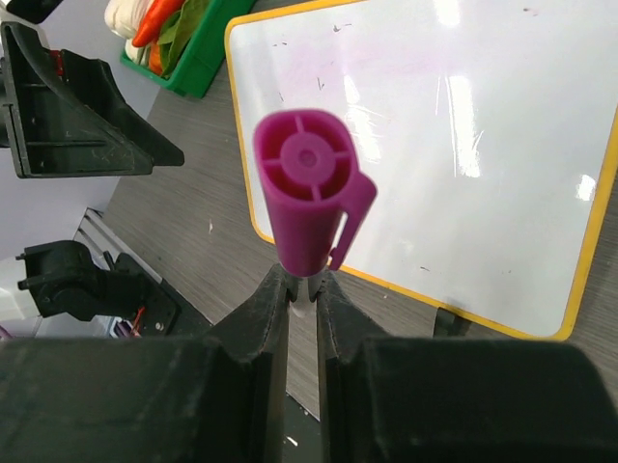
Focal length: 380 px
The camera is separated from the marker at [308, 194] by 0.063 metres.
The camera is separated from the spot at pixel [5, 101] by 0.255 metres.
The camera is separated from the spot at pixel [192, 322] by 0.476 metres.
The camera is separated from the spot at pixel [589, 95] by 0.176 metres.
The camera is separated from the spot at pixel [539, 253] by 0.218 metres.
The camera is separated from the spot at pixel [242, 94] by 0.347 metres.
